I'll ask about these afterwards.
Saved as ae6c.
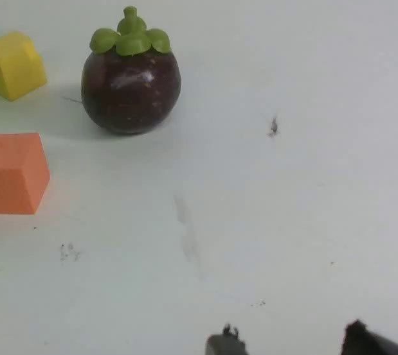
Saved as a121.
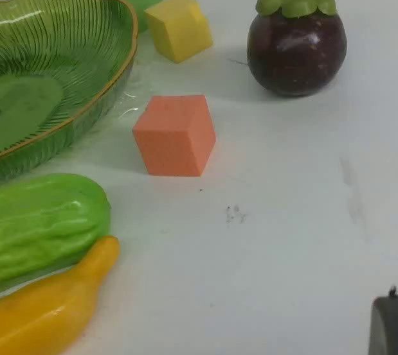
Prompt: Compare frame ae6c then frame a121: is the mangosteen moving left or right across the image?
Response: right

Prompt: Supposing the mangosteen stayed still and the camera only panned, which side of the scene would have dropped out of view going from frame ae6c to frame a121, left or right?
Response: right

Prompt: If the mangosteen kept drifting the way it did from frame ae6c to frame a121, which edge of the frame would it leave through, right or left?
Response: right

